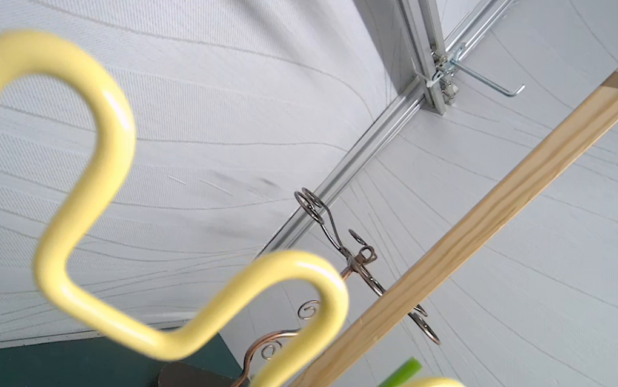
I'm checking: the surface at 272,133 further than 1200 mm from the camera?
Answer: No
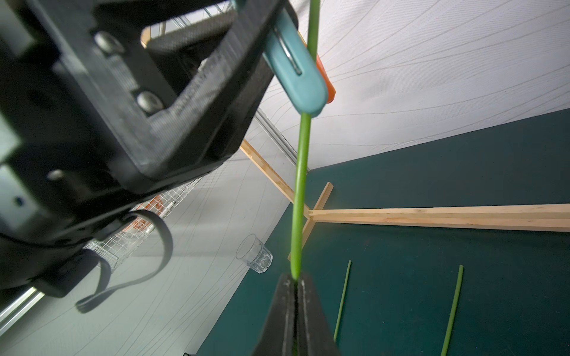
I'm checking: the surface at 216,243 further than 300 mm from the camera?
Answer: Yes
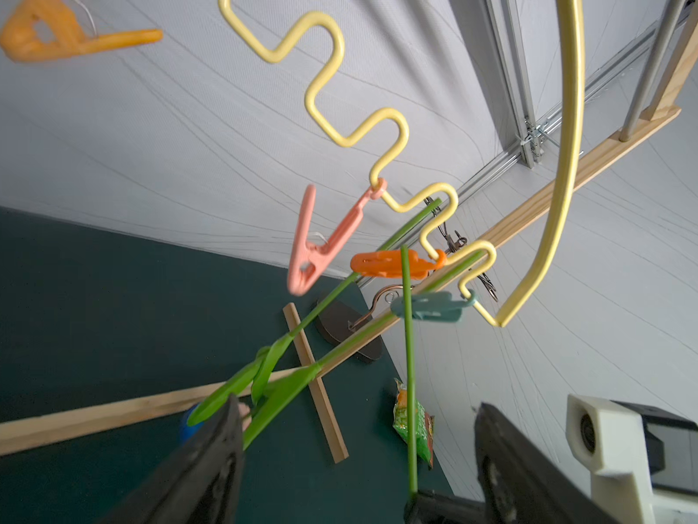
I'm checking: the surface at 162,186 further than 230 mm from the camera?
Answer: Yes
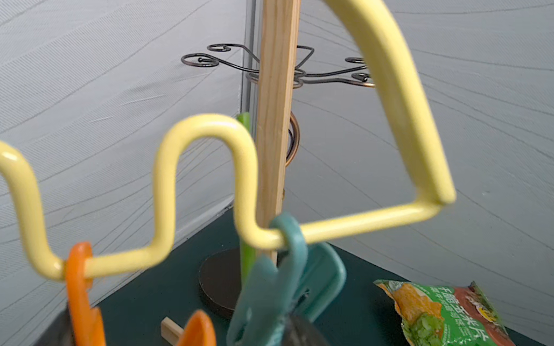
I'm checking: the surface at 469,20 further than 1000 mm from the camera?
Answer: No
